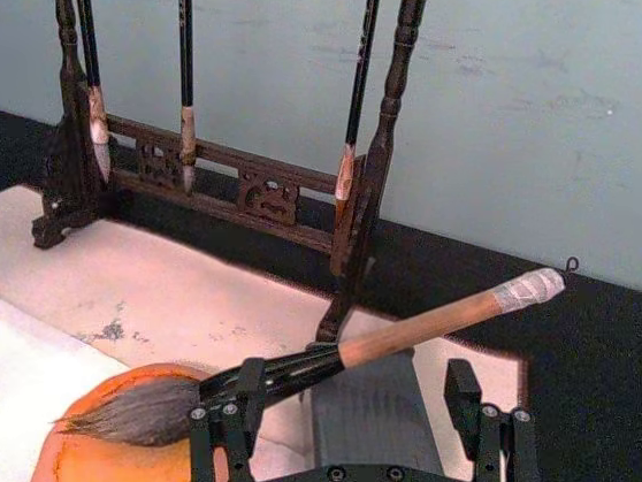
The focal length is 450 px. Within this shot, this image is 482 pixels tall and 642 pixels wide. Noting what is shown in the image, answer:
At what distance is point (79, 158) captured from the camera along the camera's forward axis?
37.8cm

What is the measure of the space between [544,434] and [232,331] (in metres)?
0.21

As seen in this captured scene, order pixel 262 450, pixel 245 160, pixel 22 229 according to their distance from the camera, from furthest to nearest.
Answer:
pixel 22 229, pixel 245 160, pixel 262 450

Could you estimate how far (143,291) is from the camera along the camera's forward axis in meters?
0.35

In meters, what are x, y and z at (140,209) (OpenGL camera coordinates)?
(-0.174, 0.030, -0.443)

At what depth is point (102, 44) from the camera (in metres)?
0.52

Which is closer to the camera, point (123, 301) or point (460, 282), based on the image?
point (123, 301)

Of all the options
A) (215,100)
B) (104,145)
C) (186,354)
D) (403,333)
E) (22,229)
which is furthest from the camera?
(215,100)

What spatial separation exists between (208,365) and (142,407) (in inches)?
2.85

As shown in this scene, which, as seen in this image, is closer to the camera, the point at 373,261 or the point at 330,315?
the point at 330,315

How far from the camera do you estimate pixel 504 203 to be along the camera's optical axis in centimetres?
43.7

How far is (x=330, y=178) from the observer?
30.2 centimetres

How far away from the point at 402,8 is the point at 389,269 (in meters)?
0.23

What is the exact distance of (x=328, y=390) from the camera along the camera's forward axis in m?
0.23

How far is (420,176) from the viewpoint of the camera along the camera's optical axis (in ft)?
1.50

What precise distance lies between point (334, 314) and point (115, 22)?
42.6 centimetres

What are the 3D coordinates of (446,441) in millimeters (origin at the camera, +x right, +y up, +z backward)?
(74, -118, -266)

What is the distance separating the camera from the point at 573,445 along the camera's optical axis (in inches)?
10.79

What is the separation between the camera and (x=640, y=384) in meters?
0.32

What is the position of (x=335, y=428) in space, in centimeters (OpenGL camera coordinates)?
(0.7, -8.8, -21.4)

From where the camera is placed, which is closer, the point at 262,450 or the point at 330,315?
the point at 262,450

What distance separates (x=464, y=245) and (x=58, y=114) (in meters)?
0.55

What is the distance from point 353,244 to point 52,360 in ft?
0.67
